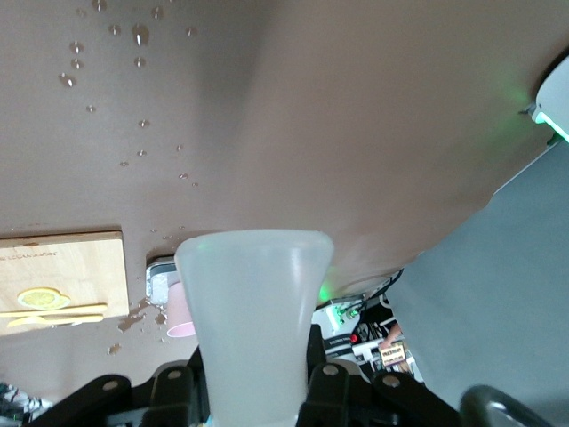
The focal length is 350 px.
- Given 23 centimetres, is pixel 9,197 nearer the camera than that? (Y/N)
- N.
- Does the bottle at pixel 252,311 fall at a range of less than 7 centimetres from the camera? (Y/N)
- N.
- Pixel 83,152 or pixel 18,343, farther from camera?
- Pixel 18,343 sits farther back.
- How far from the camera would you say pixel 283,240 is? No need to be exact.
- 13 centimetres or so.
- Which sits in front relative to the camera, pixel 28,179 or pixel 391,116?
- pixel 28,179
- depth from camera for pixel 164,165
No need to be exact.
- Approximately 43 centimetres.
- Quick check: how far is pixel 28,179 from the bottle at pixel 252,311? No need to be exact.
- Roughly 39 centimetres in a straight line.
